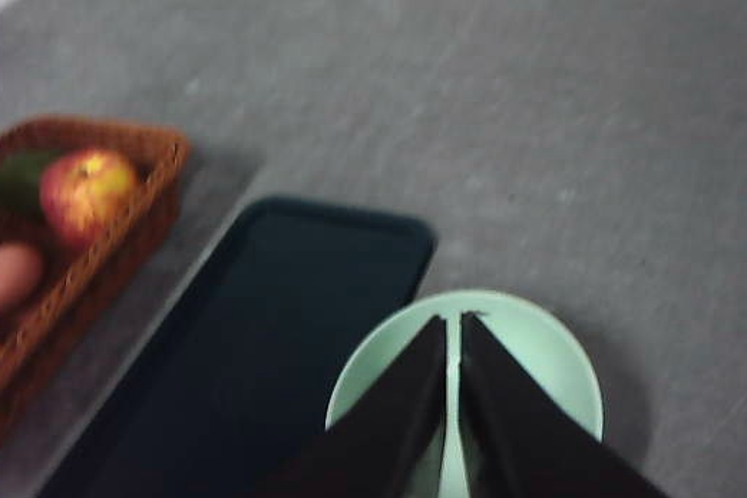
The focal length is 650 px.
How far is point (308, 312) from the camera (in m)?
0.438
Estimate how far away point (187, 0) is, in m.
0.803
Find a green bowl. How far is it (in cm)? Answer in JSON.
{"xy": [539, 340], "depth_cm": 35.4}
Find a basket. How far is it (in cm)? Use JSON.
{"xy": [81, 283], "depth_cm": 42.5}
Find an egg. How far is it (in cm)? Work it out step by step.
Position in the image: (10, 267)
Endpoints: (12, 243), (12, 309)
Size in the image = 309 - 243 = 66 px
Real size ≈ 4.8 cm
Depth = focal length × real size / size in the image = 650 × 4.8 / 66 = 47.3 cm
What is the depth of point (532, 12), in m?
0.647
